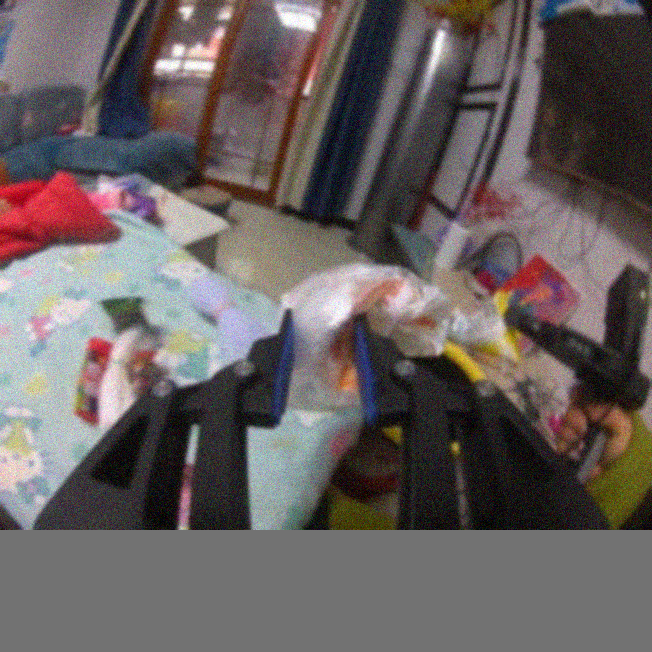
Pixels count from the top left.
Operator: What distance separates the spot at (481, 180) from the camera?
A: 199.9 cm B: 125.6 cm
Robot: B: 125.6 cm
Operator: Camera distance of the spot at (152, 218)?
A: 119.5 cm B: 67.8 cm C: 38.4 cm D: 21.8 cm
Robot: B: 67.8 cm
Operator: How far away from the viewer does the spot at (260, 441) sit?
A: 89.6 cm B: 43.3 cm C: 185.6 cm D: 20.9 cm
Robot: D: 20.9 cm
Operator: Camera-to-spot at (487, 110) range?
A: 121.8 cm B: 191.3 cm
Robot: A: 121.8 cm
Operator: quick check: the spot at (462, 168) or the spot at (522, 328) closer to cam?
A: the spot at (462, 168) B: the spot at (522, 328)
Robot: B: the spot at (522, 328)
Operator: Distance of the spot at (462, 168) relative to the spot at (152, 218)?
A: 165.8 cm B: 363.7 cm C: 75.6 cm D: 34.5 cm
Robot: A: 165.8 cm
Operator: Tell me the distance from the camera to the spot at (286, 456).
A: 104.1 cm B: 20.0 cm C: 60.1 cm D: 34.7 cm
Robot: B: 20.0 cm
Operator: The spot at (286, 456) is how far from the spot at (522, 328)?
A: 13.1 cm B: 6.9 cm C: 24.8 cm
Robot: C: 24.8 cm
